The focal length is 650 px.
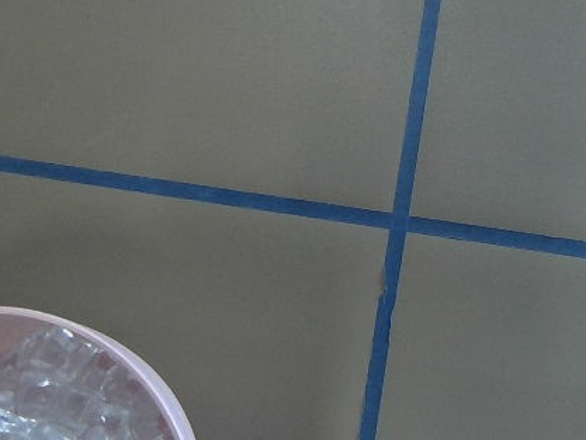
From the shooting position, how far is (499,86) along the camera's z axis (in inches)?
15.46

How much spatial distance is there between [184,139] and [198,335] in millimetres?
122

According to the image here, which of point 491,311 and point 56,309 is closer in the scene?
point 491,311

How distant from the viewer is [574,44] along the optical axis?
38.9 centimetres

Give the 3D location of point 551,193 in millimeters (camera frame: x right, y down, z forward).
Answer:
(157, -16, 382)

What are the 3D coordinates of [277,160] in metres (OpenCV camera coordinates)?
(-0.009, -0.037, 0.408)

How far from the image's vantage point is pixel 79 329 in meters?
0.312

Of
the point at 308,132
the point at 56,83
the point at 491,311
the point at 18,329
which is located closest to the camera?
the point at 18,329

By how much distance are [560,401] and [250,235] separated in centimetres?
20.8

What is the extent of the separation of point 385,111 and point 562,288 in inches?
5.97

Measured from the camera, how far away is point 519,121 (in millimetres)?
389

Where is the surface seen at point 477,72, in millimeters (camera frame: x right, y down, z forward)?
(115, -92, 396)

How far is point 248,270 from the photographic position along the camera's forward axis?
40.3 centimetres

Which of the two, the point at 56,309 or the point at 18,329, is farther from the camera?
the point at 56,309

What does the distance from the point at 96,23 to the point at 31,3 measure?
0.153 ft

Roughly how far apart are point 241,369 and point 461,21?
0.255 meters

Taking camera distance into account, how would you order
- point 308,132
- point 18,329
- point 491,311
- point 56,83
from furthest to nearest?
1. point 56,83
2. point 308,132
3. point 491,311
4. point 18,329

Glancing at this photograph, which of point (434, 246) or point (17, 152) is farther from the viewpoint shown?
point (17, 152)

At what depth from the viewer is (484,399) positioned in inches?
14.81

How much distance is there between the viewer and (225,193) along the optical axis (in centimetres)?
41.0

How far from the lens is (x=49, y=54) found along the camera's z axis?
1.429ft

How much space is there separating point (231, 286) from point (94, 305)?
0.085 meters

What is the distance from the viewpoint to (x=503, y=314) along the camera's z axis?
379mm
